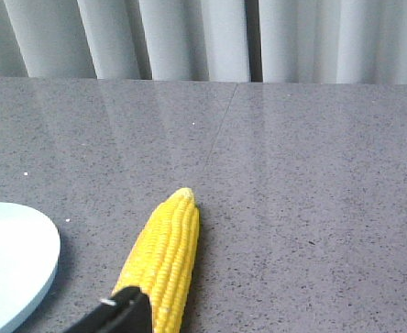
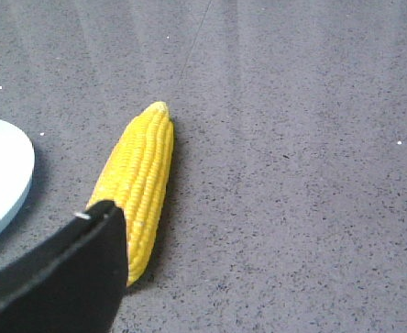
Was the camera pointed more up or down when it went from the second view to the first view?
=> up
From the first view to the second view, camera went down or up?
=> down
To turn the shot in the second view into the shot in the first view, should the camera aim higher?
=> yes
